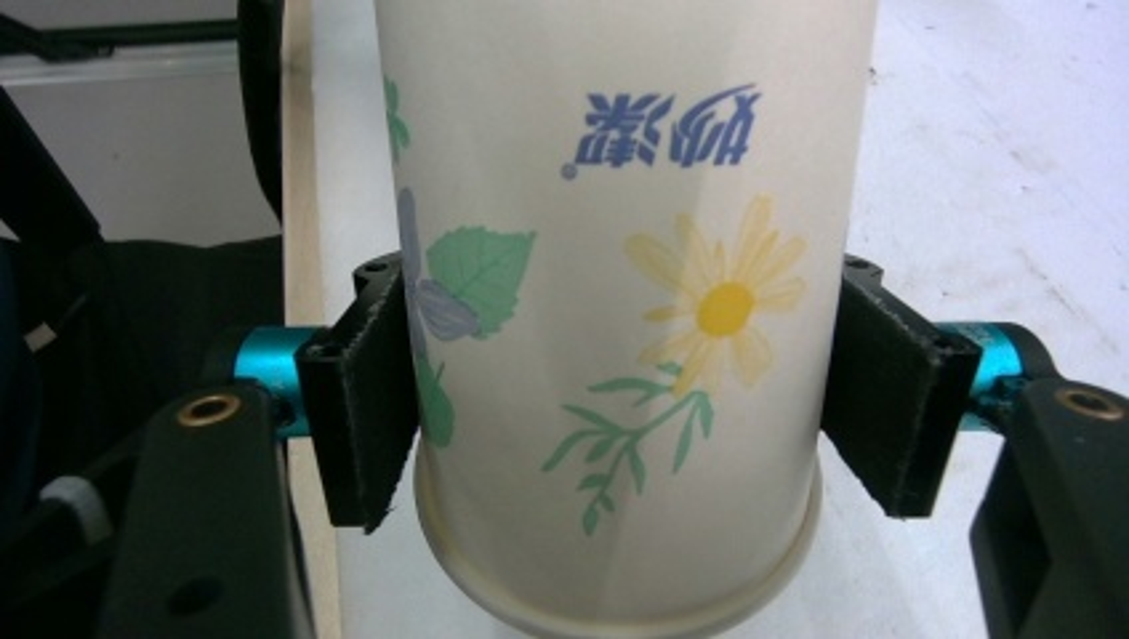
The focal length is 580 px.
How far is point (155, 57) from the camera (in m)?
1.215
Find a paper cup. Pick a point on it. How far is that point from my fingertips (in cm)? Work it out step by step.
Where the fingertips would meet: pixel (609, 352), depth ~ 11.2 cm
Paper cup: pixel (624, 134), depth ~ 6.2 cm
Forward = object depth - fingertip depth = 6.2 - 11.2 = -5.0 cm
Right of the fingertips ~ -0.2 cm
Down from the fingertips ~ -2.6 cm
Total distance = sqrt(forward**2 + right**2 + down**2) = sqrt((-5.0)**2 + (-0.2)**2 + (-2.6)**2) = 5.6 cm
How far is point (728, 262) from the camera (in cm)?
6.9
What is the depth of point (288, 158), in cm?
23.5
